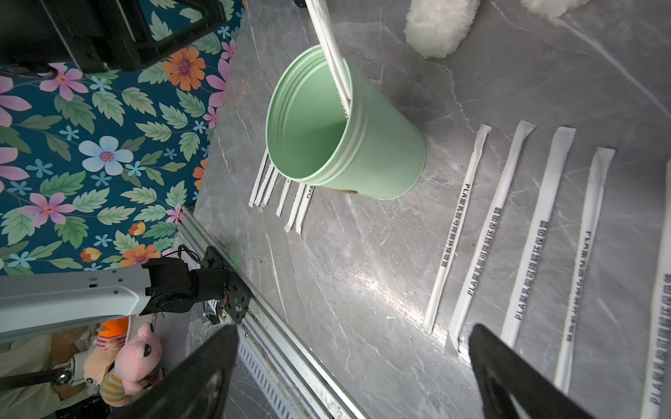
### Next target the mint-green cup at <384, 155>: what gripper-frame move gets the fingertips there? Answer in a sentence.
The three-part move needed to put the fingertips on the mint-green cup at <384, 155> is 1.3 inches right, 1.1 inches up and 5.9 inches forward.

